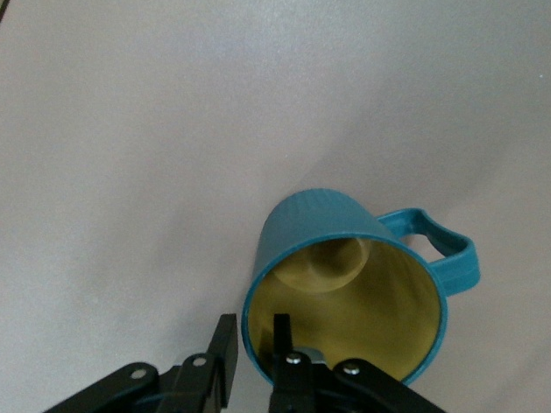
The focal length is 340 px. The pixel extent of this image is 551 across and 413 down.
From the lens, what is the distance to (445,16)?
18.7 centimetres

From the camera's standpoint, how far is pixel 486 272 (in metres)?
0.219

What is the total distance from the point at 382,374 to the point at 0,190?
0.771ft

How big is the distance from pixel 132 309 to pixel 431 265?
188mm

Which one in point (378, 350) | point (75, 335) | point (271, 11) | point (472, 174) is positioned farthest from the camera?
point (75, 335)

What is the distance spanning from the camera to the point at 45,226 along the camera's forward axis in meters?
0.213

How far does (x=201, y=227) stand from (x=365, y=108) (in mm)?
123

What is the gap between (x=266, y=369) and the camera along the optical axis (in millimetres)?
134

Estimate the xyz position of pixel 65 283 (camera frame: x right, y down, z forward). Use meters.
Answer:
(-0.138, 0.050, 0.221)

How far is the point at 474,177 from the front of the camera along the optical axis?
8.15 inches

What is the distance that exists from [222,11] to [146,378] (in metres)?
0.181

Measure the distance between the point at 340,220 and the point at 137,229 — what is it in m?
0.138

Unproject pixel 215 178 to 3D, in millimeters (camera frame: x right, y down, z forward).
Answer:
(-37, -17, 208)

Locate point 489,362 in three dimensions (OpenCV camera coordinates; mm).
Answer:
(151, 110, 235)

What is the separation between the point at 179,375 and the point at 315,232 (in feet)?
0.222

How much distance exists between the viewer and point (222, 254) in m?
0.219

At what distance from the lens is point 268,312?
0.170m

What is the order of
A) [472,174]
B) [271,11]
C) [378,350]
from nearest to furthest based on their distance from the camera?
[378,350]
[271,11]
[472,174]

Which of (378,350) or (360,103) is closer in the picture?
(378,350)

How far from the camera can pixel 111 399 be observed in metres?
0.097

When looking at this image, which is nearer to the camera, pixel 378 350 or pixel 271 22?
pixel 378 350

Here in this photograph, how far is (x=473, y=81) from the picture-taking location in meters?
0.195

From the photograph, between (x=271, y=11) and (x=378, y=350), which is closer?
(x=378, y=350)
